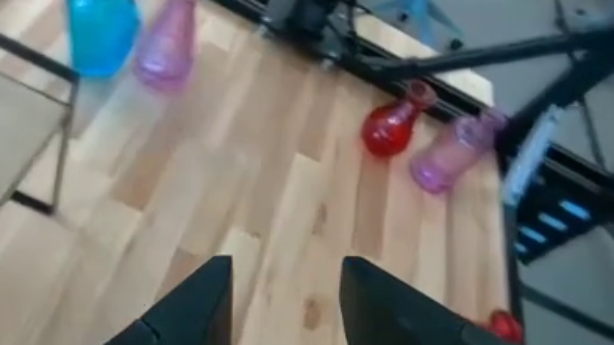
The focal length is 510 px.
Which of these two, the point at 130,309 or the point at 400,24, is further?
the point at 400,24

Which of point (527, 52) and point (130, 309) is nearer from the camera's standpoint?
point (130, 309)

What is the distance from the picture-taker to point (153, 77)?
576 millimetres

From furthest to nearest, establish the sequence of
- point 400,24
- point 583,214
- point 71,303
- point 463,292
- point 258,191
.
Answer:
point 400,24 > point 583,214 > point 463,292 > point 258,191 > point 71,303

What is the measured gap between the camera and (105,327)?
0.406 m

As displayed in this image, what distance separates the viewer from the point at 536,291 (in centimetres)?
199.8

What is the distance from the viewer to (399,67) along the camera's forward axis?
773 millimetres

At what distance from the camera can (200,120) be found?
589mm

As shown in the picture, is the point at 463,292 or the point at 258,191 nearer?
the point at 258,191

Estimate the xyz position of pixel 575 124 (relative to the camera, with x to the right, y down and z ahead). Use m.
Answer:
(1.483, -0.266, 3.009)

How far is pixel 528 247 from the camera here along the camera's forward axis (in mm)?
961

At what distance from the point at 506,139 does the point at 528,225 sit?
0.611 ft

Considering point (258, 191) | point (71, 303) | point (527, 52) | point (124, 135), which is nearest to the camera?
point (71, 303)

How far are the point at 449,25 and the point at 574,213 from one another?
85.80 inches

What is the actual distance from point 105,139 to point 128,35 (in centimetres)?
11.3

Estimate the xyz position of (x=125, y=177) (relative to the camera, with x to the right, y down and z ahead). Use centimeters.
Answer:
(-18.5, 0.5, 49.8)

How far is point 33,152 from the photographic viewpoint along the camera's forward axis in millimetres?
308

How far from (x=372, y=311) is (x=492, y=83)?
971mm

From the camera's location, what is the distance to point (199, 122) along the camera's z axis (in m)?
0.586

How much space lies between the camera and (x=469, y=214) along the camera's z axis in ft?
2.362

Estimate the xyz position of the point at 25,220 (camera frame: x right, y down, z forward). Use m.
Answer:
(-0.251, 0.043, 0.424)

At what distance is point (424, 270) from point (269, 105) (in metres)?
0.281

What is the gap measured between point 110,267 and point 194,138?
0.621 ft
